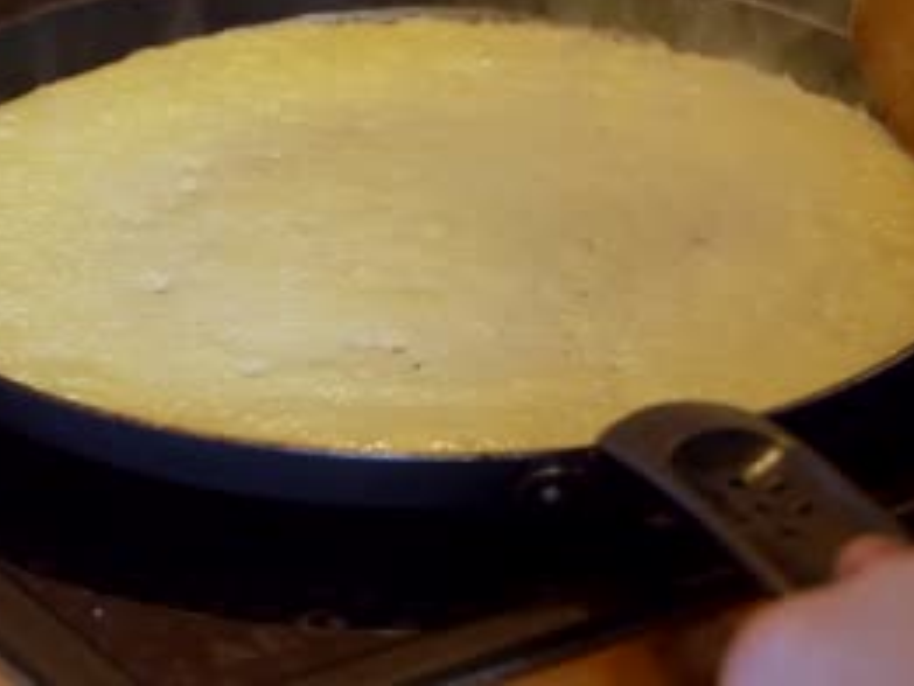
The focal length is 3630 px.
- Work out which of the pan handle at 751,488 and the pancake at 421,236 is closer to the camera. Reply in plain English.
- The pan handle, by the look of it.
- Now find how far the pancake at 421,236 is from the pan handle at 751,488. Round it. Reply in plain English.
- They're about 17 cm apart.
